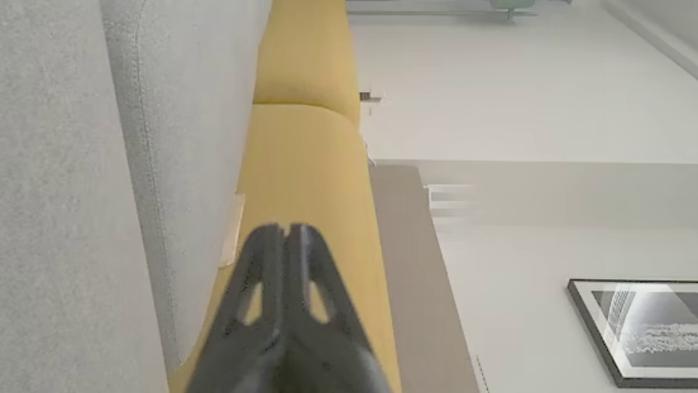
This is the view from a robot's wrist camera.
depth from camera for the surface at (219, 119)
Use cm. Return JSON.
Answer:
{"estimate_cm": 91}
Say the depth of the surface at (378, 47). Use cm. Return JSON.
Answer:
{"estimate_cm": 316}
Say the depth of the surface at (591, 36). Use cm. Return JSON.
Answer:
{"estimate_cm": 345}
Guess how far the surface at (417, 105) is from the lens. Use cm. Return JSON.
Answer:
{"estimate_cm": 258}
For this image, determine the depth of the surface at (594, 257). Use cm. Return JSON.
Answer:
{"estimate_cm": 225}
